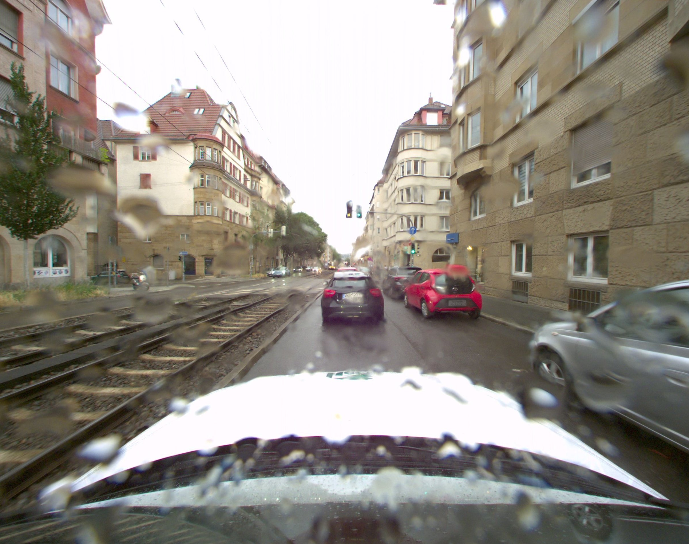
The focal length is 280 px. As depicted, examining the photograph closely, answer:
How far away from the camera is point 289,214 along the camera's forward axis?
56283 millimetres

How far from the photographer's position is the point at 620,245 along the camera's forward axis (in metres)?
6.86

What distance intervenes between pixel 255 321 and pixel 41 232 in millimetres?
10340

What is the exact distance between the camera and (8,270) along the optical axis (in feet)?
44.3

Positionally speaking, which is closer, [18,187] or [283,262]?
[18,187]

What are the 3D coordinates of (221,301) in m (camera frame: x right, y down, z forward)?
(-5.34, 1.27, 12.05)

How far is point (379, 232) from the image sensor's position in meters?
55.9

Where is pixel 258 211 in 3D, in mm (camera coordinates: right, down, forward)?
(-12506, -8644, 40028)

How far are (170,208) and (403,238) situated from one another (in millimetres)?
28192

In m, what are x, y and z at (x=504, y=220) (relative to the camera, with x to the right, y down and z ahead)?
(6.89, -2.20, 11.94)

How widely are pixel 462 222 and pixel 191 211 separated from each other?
1212 inches

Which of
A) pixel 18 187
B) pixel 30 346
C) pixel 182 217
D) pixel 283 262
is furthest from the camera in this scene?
pixel 283 262

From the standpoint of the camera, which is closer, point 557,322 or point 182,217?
point 557,322

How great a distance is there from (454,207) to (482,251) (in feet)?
12.2

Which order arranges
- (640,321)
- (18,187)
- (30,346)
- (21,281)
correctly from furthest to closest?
(21,281)
(18,187)
(30,346)
(640,321)

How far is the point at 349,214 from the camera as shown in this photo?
2067cm

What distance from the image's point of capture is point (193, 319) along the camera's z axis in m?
8.09

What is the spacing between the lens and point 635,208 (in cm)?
647

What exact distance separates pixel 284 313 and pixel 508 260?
9.33m

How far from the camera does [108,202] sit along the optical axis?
35.6m

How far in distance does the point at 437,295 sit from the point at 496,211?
7.12m

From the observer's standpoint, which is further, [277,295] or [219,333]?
[277,295]

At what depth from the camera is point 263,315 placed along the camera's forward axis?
9.60m
